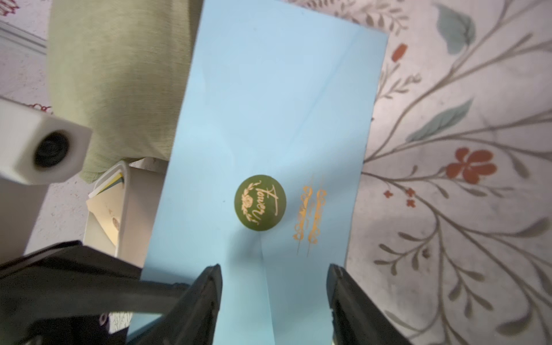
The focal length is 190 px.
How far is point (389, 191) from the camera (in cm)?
10.5
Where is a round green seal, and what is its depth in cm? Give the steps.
Position in the image: (260, 205)
Edges: (245, 180), (275, 225)
Apparent size = √((275 − 245)² + (225 − 180)²) = 54 px
Physical size ≈ 3.0 cm
Depth = focal length × physical size / apparent size = 190 × 3.0 / 54 = 10.6 cm
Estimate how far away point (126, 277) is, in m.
0.097
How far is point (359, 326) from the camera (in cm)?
6.8
